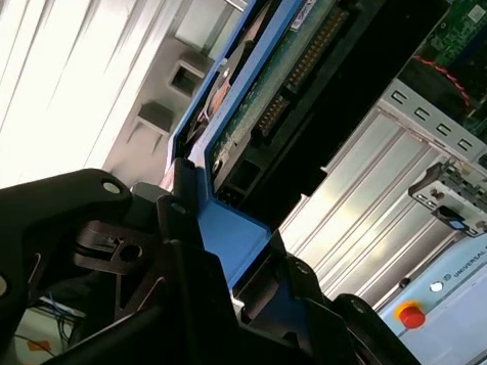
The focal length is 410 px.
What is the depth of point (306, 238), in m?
0.538
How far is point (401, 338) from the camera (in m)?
0.573
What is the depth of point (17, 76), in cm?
44.0
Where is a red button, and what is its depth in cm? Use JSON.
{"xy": [411, 316], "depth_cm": 52.4}
